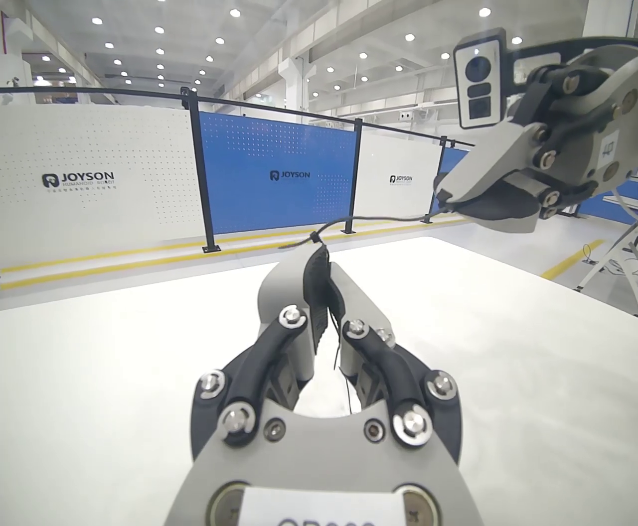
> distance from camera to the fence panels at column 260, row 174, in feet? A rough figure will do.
7 feet
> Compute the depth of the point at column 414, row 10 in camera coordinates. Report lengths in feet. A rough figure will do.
13 feet
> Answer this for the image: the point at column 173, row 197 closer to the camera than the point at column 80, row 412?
No
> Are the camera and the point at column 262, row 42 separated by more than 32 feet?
No
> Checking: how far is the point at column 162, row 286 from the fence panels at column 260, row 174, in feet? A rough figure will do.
6 feet
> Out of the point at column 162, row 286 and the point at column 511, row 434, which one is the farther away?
The point at column 162, row 286
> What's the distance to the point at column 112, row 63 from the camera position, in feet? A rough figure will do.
15 feet
